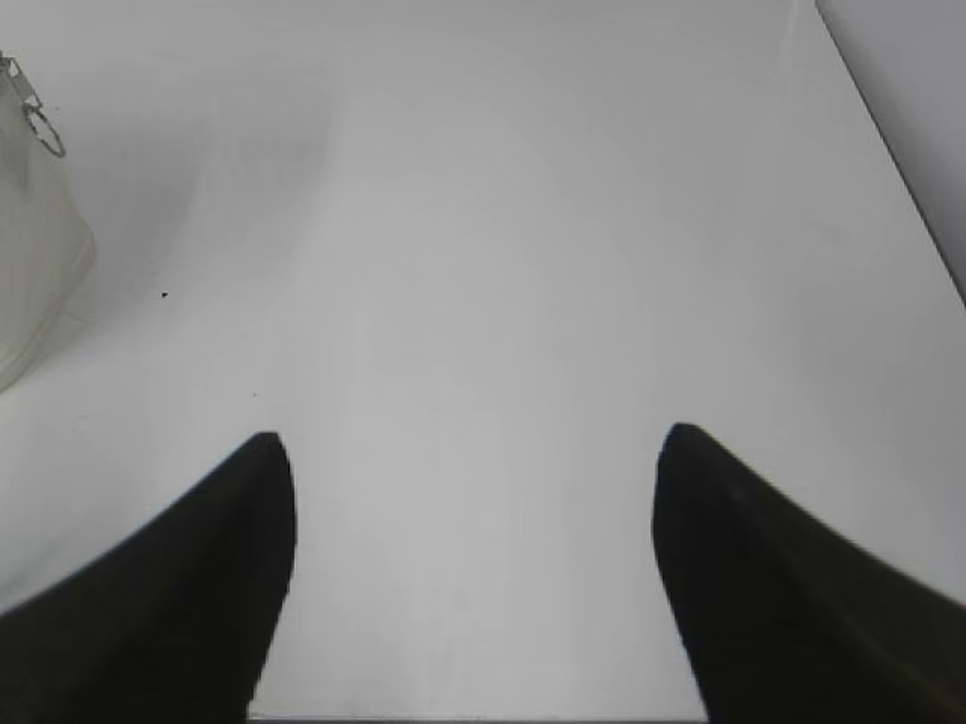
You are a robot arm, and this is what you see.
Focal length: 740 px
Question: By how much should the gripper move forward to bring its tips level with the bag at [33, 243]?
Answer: Approx. 0.252m.

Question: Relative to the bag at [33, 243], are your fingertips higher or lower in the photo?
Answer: In the photo, the fingertips appear lower than the bag at [33, 243].

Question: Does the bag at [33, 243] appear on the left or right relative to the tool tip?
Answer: That's left.

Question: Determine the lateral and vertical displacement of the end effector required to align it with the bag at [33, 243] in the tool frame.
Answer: You'd move 0.210m to the left and 0.036m down.

